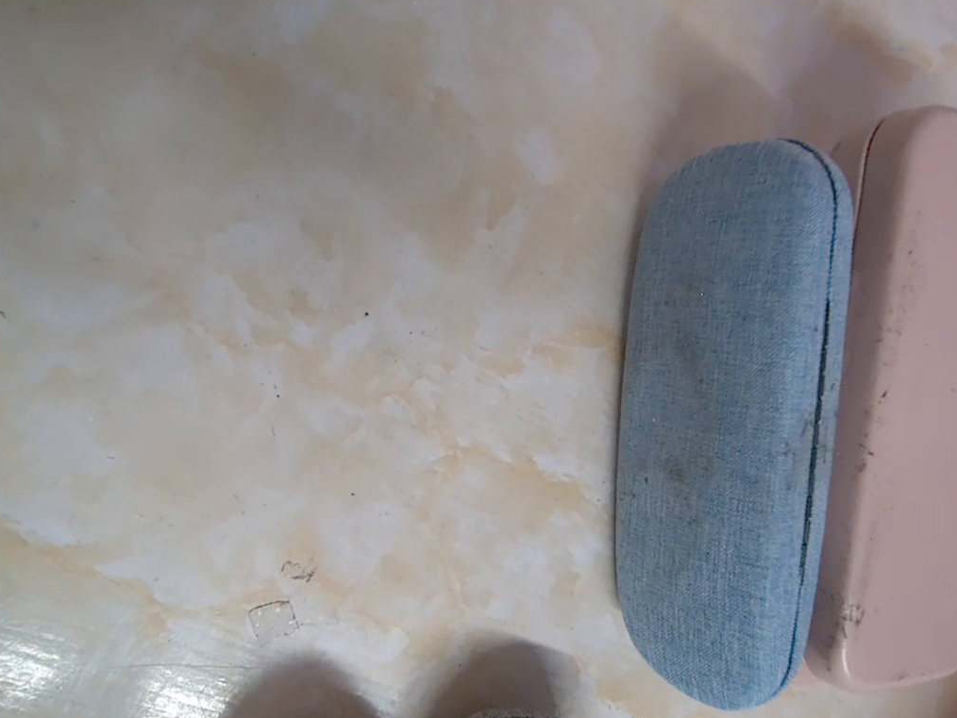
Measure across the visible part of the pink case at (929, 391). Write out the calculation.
Actual size ≈ 15.7 cm
Endpoints: (913, 681), (945, 107)
Apparent size = sqrt((945 - 913)^2 + (681 - 107)^2) = 575 px
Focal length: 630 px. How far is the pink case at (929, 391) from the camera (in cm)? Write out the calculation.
Distance = focal length * actual size / apparent size = 630 * 15.7 / 575 = 17.2 cm
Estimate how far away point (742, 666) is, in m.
0.18
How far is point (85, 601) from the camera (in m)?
0.17
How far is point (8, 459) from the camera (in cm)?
15.7
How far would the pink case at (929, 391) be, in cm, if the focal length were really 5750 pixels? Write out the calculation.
Distance = focal length * actual size / apparent size = 5750 * 15.7 / 575 = 157.0 cm
